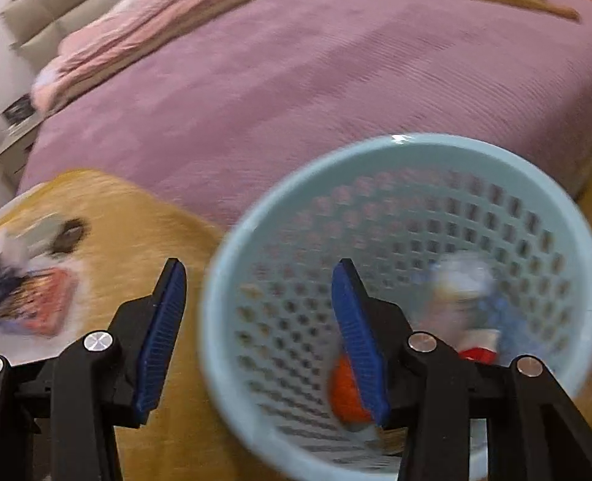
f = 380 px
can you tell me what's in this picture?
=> black gripper fingers with blue pads are in front of a light blue basket with holes that has a few items in it, with a wooden surface and a pinkish-purple fabric-covered area behind.
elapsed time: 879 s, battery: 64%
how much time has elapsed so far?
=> 879 seconds have elapsed.
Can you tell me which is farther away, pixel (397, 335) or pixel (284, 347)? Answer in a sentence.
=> It would be pixel (284, 347).
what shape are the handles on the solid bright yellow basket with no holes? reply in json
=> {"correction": "the basket is light blue and has holes in its sides, not solid bright yellow", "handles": "none visible"}
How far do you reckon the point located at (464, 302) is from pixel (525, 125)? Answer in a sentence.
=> It's about 0.350 meters.
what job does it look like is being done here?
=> it looks like items are being put into or taken out of a container.
